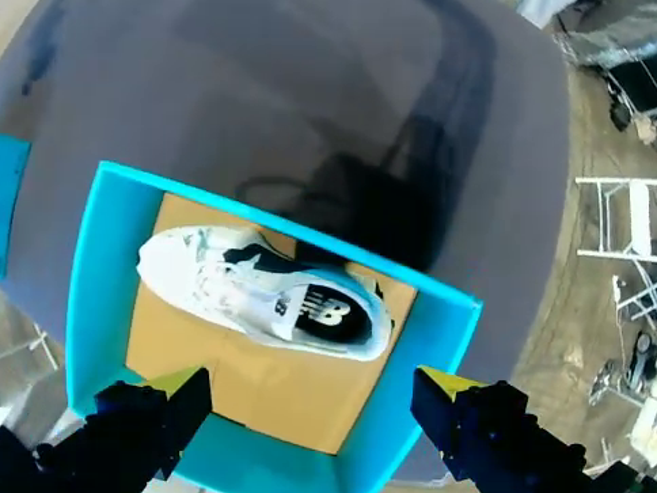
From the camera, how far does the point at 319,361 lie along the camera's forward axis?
1.149ft

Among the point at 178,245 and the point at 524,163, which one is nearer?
the point at 178,245

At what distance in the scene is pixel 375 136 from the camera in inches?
14.03

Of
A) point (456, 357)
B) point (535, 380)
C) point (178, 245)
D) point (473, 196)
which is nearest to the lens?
point (456, 357)

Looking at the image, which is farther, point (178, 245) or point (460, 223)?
point (460, 223)

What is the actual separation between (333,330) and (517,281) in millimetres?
302

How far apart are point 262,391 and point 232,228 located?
220 millimetres

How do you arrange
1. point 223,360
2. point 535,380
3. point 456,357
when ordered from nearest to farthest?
point 456,357
point 223,360
point 535,380

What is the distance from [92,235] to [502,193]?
1.711ft

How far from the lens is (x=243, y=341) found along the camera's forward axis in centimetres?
34.3

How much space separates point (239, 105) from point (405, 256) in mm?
299

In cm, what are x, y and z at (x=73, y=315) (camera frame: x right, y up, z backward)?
(-25.8, -6.7, -20.0)

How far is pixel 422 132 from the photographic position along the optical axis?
0.36m

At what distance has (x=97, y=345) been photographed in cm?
24.9

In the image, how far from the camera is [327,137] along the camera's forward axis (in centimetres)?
35.2

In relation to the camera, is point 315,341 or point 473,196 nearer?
point 315,341

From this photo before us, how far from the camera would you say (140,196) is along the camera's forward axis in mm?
281

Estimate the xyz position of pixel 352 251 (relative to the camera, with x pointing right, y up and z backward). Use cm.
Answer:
(1.8, -0.4, -21.3)

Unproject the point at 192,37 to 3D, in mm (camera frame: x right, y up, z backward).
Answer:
(-214, 346, -336)

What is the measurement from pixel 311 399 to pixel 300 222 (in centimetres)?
23.8

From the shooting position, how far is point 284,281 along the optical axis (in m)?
0.25

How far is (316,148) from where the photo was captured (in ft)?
1.15

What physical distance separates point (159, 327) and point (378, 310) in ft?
0.96
